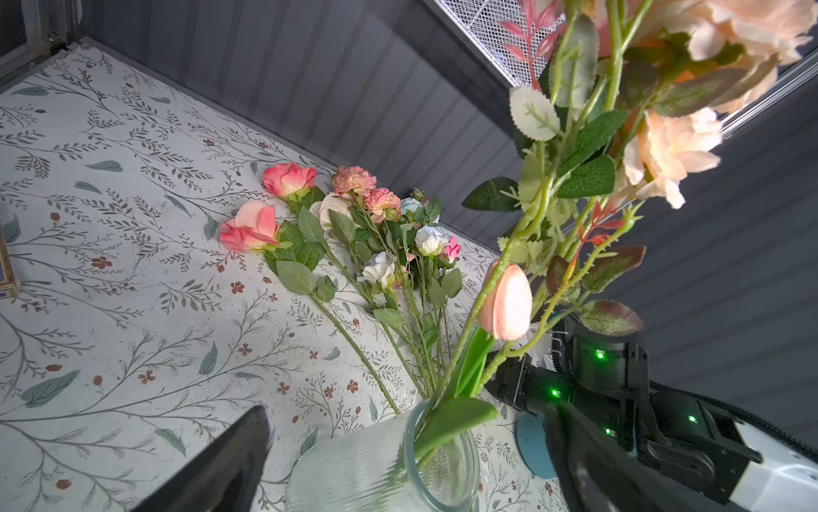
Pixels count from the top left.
Question: Which way in the image, up or down, should the robot move the vase at pixel 359,472 to put it at the stem at pixel 313,297?
Answer: up

Question: With the stem at pixel 313,297 held still, would the gripper need to move right to line up with it?
Answer: no

Question: Looking at the vase at pixel 359,472, would the stem at pixel 313,297 have to come closer to the camera or go farther from it to end up there?
Answer: closer

Question: If the goal is clearance from the vase at pixel 359,472, is the correct sideways move for the gripper right or left?
Answer: right

